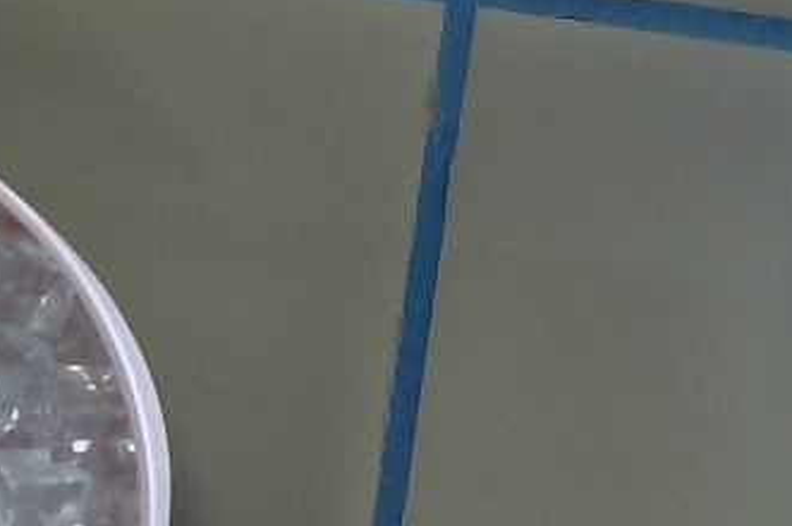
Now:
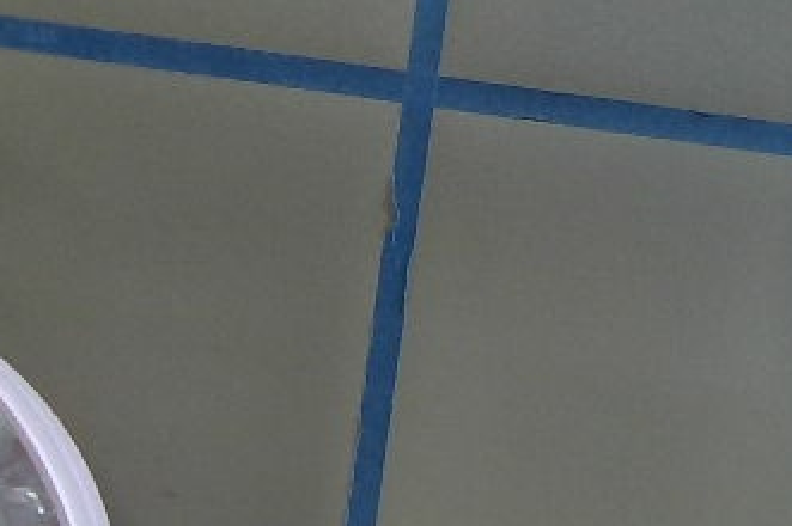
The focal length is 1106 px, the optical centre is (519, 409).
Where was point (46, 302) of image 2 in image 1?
[91, 200]
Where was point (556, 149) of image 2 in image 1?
[598, 49]
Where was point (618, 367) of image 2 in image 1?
[659, 266]
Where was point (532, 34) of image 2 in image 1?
out of view
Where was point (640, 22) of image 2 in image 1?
out of view
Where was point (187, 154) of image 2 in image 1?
[232, 53]
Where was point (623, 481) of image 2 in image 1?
[663, 381]
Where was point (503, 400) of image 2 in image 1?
[544, 299]
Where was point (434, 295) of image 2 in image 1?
[476, 194]
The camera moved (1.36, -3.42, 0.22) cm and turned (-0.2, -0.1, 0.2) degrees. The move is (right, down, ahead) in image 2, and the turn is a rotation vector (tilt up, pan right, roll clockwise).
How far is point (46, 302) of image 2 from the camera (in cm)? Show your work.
Match in image 1: (91, 200)
Lens distortion: small
Without the rotation = (91, 200) rotated by (0.2, 0.1, -0.2) degrees = (92, 198)
Parallax in y = 198 - 302 = -104 px
Pixels from centre = 198 - 409 = -211 px
Depth = (focal length * move down - pixels from centre * move ahead) / parallax = (1106 * (-3.42) - (-211) * 0.22) / (-104) = (-3782.52 - (-46.42)) / (-104) = -3736.1 / (-104) = 35.9 cm
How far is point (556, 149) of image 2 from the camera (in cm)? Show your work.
Match in image 1: (598, 49)
Lens distortion: small
Without the rotation = (598, 49) rotated by (0.2, 0.1, -0.2) degrees = (599, 44)
Parallax in y = 44 - 149 = -105 px
Pixels from centre = 44 - 409 = -365 px
Depth = (focal length * move down - pixels from centre * move ahead) / parallax = (1106 * (-3.42) - (-365) * 0.22) / (-105) = (-3782.52 - (-80.3)) / (-105) = -3702.22 / (-105) = 35.3 cm
